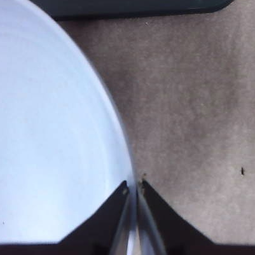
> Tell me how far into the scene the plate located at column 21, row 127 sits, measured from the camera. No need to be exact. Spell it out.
Eighteen centimetres
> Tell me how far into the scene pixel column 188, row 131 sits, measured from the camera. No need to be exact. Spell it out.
Twenty-three centimetres
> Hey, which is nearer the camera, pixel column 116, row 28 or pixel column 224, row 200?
Pixel column 224, row 200
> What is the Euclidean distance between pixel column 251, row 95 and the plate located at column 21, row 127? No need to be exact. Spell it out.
Seventeen centimetres
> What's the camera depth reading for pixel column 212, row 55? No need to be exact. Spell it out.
Twenty-three centimetres
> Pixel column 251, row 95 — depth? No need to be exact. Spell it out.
Twenty-two centimetres
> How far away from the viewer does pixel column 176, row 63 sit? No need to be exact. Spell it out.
Twenty-four centimetres
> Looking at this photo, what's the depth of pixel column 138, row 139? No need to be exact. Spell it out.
Twenty-five centimetres
